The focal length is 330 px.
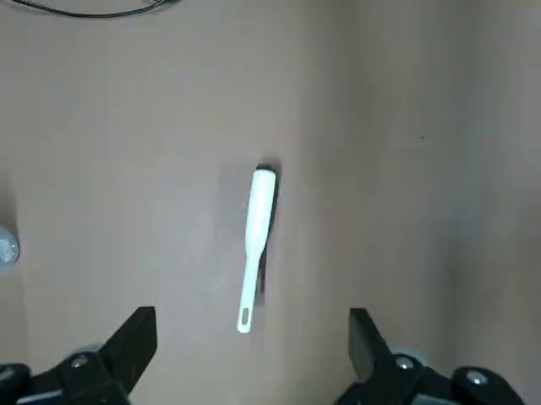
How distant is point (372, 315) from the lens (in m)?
0.632

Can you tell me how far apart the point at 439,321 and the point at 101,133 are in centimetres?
73.2

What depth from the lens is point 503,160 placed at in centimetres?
59.8

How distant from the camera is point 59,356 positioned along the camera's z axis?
2.113 ft

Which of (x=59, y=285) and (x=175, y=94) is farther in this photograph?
(x=59, y=285)

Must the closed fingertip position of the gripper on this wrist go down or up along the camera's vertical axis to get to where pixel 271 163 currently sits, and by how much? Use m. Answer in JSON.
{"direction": "up", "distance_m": 0.131}

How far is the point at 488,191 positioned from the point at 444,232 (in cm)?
10.9

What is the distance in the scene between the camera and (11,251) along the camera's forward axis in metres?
0.607

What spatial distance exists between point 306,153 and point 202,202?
211 millimetres

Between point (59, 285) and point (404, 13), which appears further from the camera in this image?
point (59, 285)

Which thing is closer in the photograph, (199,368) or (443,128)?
(443,128)

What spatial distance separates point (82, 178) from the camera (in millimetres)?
603

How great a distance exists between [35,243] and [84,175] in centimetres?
16.3

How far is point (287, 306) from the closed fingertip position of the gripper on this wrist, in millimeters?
497

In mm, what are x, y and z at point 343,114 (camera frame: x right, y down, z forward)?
(129, -167, 588)

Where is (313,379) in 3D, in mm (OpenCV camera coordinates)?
(82, 343, 648)

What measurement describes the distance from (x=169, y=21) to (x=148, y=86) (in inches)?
4.65

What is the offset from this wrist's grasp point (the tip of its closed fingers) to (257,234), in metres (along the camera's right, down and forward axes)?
(-0.017, -0.004, 0.411)

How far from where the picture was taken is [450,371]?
64.7cm

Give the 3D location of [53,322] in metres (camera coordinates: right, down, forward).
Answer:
(-0.427, 0.227, 0.636)

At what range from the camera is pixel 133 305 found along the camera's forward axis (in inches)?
24.87

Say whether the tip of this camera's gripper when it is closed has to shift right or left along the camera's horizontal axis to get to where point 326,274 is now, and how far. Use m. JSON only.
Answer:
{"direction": "right", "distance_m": 0.112}

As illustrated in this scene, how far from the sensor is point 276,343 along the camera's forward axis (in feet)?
2.100

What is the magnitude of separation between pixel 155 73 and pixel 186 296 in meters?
0.415

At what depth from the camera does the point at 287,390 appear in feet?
2.136
